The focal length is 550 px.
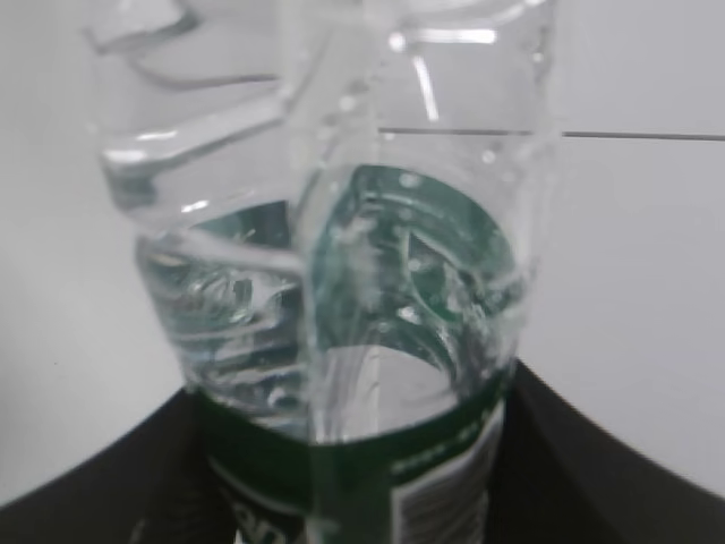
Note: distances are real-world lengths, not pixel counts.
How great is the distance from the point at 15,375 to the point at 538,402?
0.216 metres

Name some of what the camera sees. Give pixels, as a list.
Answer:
- bottle (341, 295)

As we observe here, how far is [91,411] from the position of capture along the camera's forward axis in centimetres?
27.6

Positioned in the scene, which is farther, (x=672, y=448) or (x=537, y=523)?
(x=672, y=448)

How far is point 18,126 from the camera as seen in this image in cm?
22.6

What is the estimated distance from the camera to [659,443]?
32.0 cm

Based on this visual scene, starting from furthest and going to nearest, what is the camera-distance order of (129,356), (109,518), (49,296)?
(129,356) > (49,296) > (109,518)

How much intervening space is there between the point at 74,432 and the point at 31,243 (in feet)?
0.302

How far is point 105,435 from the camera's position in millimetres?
289

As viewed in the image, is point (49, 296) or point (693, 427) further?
point (693, 427)

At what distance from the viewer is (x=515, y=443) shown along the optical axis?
0.275ft

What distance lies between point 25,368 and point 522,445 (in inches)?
8.67

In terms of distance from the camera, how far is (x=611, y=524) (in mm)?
58

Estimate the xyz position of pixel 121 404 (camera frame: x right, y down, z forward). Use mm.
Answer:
(-132, 83, 305)

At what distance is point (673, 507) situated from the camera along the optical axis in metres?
0.061

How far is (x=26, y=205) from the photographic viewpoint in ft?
0.762

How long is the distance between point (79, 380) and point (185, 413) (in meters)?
0.213

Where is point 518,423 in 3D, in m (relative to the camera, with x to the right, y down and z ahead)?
(0.023, 0.026, 0.084)
